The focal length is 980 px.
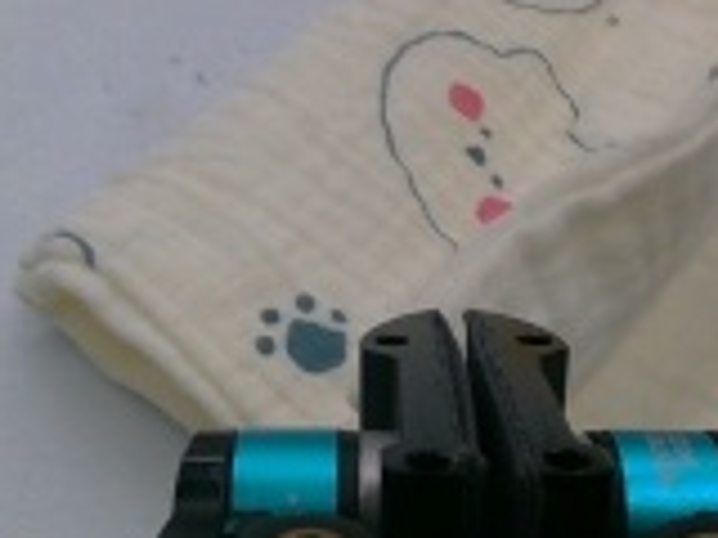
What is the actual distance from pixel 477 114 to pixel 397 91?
17mm

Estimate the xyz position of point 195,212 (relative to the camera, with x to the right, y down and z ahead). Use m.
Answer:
(-0.030, -0.010, 0.182)

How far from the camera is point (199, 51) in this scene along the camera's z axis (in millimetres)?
232

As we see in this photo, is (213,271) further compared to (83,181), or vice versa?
(83,181)

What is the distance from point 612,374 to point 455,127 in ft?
0.214

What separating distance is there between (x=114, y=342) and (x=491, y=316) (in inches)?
3.18

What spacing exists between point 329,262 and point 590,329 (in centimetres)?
4.8

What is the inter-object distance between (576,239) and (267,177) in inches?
2.51

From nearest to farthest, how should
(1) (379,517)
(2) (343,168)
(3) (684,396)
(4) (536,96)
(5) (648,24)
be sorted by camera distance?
(1) (379,517) → (3) (684,396) → (2) (343,168) → (4) (536,96) → (5) (648,24)

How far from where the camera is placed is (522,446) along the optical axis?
0.265ft

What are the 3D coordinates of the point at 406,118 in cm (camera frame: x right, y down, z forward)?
(1.0, -3.0, 20.3)

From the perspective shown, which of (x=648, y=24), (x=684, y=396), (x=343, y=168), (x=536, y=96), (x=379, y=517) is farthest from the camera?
(x=648, y=24)

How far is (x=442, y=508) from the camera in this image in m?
0.077

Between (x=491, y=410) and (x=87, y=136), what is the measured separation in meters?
0.146

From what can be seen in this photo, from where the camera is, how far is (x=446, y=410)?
8.7cm

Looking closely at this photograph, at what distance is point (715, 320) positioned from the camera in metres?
0.172

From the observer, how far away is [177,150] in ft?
0.654

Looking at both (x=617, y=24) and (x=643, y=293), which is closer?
(x=643, y=293)

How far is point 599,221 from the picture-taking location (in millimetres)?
157

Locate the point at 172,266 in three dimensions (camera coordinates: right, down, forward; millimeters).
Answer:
(-33, 0, 172)

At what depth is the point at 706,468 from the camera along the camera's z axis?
0.264ft

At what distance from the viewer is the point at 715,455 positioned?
0.268ft

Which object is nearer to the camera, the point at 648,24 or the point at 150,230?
the point at 150,230
